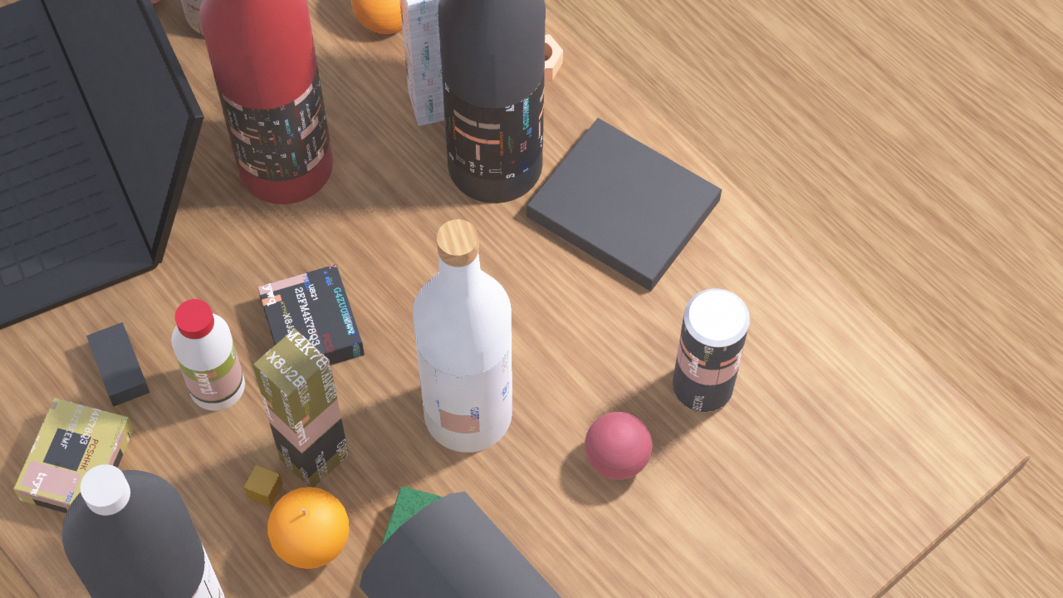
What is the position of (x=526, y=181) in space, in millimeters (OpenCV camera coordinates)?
(-4, -107, 1685)

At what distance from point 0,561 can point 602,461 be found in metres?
1.16

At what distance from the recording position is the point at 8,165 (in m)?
1.70

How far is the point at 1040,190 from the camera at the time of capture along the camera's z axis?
104.96 inches

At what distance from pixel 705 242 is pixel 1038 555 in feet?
3.16

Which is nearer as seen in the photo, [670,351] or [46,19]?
[670,351]

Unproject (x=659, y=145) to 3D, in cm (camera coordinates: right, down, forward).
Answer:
(11.9, -14.3, 172.7)

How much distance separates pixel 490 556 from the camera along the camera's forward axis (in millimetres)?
953

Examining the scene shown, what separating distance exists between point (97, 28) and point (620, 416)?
586 millimetres

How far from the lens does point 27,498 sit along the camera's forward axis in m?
1.55

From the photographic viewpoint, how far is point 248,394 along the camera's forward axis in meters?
1.60

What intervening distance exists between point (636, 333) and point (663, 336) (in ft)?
0.08

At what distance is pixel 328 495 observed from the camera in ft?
4.95

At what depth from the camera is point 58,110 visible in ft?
5.67

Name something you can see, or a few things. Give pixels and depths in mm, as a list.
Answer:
- box (314,312): 1614 mm
- can (710,350): 1490 mm

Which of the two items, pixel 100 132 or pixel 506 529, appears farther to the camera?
pixel 100 132

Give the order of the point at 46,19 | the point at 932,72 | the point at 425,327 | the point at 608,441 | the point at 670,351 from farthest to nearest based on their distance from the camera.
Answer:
the point at 932,72 → the point at 46,19 → the point at 670,351 → the point at 608,441 → the point at 425,327

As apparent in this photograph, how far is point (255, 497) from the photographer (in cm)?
155.0
